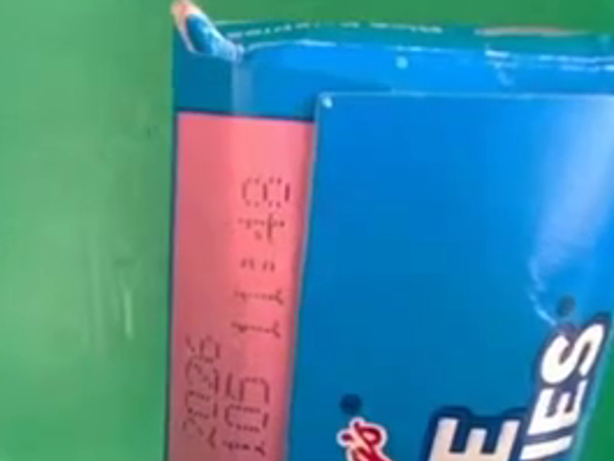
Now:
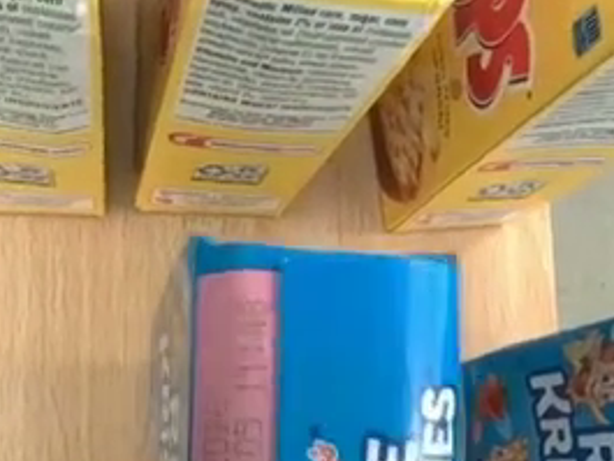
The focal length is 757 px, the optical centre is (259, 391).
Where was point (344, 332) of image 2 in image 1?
moved
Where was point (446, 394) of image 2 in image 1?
moved
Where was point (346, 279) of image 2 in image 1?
moved
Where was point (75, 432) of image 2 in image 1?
out of view
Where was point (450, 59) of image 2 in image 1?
out of view
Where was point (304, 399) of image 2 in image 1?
moved
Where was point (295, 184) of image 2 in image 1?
out of view
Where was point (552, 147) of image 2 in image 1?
out of view
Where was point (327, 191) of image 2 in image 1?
out of view
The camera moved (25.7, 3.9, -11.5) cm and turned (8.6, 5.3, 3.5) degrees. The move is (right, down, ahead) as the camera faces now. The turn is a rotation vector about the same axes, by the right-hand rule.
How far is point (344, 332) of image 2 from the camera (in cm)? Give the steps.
Same point in image 1: it moved, so can't triangulate
Estimated depth ≈ 9.5 cm
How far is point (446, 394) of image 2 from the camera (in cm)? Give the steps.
Same point in image 1: it moved, so can't triangulate
Estimated depth ≈ 9.8 cm
